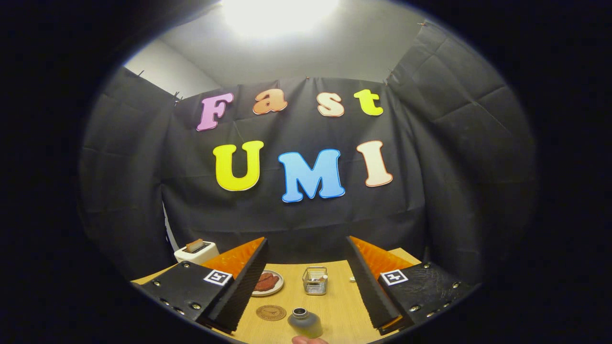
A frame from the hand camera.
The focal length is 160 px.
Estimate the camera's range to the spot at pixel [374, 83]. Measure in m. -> 0.946 m
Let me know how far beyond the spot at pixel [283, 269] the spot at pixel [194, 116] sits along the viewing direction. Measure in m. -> 0.261 m
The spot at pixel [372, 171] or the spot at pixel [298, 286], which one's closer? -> the spot at pixel [298, 286]
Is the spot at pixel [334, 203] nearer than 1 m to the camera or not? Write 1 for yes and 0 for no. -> 1
